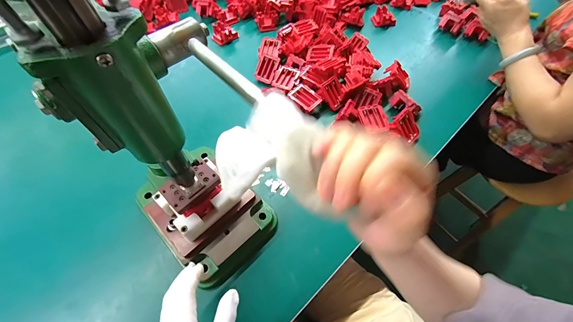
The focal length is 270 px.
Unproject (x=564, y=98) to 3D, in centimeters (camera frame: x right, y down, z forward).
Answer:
(50.7, -11.4, 48.2)

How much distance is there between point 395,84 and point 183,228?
21.08 inches

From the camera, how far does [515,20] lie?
55.2 cm

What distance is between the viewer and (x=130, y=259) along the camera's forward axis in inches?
17.21

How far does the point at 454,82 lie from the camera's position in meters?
0.707

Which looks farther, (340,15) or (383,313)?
(340,15)

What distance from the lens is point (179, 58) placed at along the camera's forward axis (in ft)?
0.919

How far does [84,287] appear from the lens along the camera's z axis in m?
0.415

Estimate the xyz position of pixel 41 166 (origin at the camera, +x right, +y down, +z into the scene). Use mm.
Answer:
(-481, 10, 535)

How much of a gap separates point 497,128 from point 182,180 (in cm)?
73.3

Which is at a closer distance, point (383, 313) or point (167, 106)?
point (167, 106)

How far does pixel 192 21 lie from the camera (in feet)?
0.914

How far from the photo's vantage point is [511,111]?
0.609 metres

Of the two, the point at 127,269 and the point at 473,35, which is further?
the point at 473,35

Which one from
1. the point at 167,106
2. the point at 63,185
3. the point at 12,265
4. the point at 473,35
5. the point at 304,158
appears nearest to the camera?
the point at 304,158

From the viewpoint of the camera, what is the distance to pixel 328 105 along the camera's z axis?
592 millimetres

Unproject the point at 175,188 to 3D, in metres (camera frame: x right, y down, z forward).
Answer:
(-0.156, 0.039, 0.378)

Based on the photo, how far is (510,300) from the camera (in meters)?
0.251

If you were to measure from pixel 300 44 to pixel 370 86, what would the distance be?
8.13 inches

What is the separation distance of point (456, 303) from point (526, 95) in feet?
1.656

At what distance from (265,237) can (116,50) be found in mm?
336

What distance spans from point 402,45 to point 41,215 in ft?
2.936

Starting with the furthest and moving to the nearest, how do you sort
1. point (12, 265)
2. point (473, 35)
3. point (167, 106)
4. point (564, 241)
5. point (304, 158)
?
point (564, 241) > point (473, 35) > point (12, 265) > point (167, 106) > point (304, 158)
